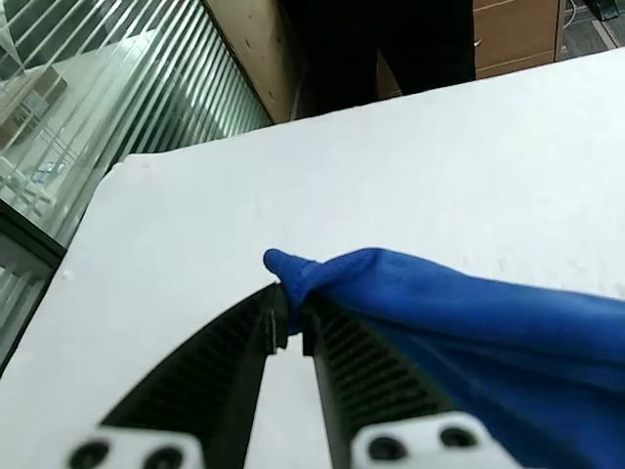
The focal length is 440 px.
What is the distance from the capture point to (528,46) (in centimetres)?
123.4

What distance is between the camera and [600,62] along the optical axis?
1.639 ft

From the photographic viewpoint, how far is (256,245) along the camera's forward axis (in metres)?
0.505

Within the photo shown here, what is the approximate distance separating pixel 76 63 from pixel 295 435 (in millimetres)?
803

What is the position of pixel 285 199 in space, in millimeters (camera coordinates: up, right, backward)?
(43, -33, -536)

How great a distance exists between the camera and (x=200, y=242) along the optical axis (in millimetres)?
541

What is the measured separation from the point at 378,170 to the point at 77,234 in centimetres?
44.0

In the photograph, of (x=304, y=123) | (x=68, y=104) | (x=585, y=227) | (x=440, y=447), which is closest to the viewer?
(x=440, y=447)

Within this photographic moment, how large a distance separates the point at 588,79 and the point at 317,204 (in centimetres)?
33.0

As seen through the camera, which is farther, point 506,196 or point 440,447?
point 506,196

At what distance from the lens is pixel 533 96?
0.502 meters

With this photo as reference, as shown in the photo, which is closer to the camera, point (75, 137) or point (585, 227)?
point (585, 227)

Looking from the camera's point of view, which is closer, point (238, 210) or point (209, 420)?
point (209, 420)

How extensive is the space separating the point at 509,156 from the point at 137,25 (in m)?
0.897

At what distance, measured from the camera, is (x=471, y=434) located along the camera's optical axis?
75 millimetres

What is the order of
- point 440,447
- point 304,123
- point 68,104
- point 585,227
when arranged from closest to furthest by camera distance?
point 440,447
point 585,227
point 304,123
point 68,104

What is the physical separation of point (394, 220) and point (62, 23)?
74.2cm

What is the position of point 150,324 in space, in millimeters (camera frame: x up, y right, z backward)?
(-98, -177, -485)

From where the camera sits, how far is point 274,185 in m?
0.558

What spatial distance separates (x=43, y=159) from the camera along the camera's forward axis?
741 millimetres

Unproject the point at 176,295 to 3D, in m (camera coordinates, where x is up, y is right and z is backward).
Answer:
(-0.068, -0.154, -0.500)

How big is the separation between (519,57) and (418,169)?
1.003 meters

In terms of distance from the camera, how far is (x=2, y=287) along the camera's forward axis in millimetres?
587
